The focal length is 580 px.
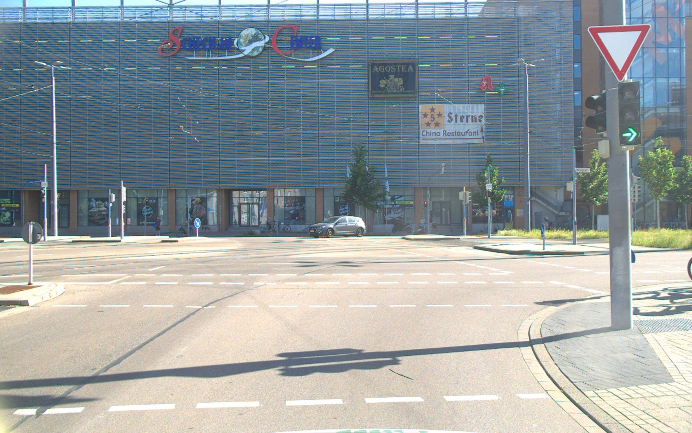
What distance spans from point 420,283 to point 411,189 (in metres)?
50.3

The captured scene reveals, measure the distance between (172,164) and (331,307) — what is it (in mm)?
56671

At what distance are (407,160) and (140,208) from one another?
29483 millimetres

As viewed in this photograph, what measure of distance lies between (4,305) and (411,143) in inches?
2168

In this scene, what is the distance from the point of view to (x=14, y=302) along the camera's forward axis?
9.38m

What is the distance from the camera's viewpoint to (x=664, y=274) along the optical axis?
49.9 ft

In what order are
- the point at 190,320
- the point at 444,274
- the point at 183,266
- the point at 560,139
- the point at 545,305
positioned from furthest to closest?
the point at 560,139 → the point at 183,266 → the point at 444,274 → the point at 545,305 → the point at 190,320

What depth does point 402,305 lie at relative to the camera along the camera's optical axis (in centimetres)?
1004

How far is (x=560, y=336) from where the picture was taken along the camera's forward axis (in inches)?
300

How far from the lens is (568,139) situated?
62.1 metres

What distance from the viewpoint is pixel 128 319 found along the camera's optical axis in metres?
8.51

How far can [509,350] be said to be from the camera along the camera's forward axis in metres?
6.99

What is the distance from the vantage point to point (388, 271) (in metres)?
15.6

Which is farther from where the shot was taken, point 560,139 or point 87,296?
point 560,139

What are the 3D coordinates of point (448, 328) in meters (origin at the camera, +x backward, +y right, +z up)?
(-8.22, 1.36, -1.55)

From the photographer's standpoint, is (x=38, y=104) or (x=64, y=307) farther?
(x=38, y=104)

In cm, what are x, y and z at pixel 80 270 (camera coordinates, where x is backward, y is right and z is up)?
(-1590, -740, -148)

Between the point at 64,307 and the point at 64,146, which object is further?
the point at 64,146

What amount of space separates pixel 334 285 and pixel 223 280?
8.64 feet

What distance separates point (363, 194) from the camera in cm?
5495

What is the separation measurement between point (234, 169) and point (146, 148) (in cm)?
989

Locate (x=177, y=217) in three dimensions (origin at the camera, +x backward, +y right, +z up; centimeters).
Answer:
(-6337, -1902, -42)

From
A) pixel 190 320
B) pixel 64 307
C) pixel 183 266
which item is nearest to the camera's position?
pixel 190 320
